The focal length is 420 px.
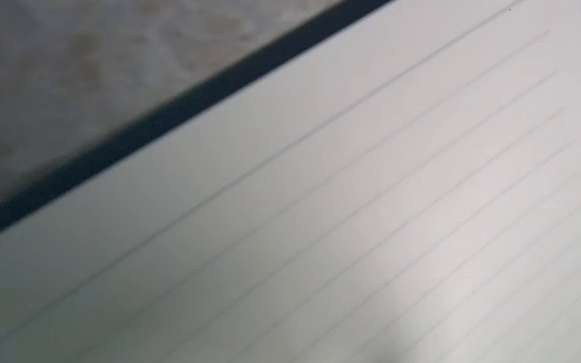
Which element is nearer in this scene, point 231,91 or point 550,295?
point 231,91

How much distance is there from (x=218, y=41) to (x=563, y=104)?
8.2cm

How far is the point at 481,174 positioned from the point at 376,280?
1.36 inches

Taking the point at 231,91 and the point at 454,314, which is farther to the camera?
the point at 454,314

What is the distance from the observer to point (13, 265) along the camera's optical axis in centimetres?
7.7

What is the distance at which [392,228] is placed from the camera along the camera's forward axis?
0.091 m

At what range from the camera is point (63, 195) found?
7.7 cm

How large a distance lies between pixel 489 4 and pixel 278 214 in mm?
61

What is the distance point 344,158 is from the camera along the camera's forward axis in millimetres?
86

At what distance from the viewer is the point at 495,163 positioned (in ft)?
0.312

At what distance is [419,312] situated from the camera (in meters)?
0.097

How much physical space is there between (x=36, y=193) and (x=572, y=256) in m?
0.125

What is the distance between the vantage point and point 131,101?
0.078m

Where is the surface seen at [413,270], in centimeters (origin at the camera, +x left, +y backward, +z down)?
(-2.9, -9.5, 2.0)

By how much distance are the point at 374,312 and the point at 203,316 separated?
0.036 meters

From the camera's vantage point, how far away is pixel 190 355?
86 millimetres

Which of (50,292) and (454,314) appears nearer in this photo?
(50,292)

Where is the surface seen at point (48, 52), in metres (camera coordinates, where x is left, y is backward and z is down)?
(0.033, -0.075, -0.017)

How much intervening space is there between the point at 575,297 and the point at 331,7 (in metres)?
0.105

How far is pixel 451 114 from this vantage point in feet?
0.295

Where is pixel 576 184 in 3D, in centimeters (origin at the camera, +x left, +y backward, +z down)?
(-7.9, -10.3, 0.0)
